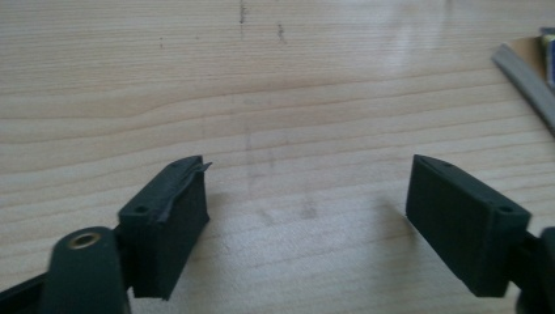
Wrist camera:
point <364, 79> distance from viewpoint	0.139 meters
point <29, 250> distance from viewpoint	0.098 meters
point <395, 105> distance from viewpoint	0.132 meters
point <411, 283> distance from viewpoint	0.097 meters
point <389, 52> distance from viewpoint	0.149 meters
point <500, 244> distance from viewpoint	0.063 meters
